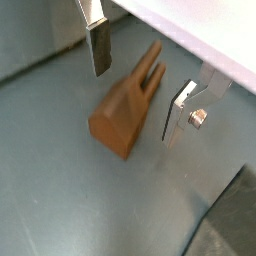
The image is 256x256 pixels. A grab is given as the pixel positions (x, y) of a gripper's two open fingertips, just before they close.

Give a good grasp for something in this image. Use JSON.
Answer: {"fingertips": [[93, 100], [154, 152]]}

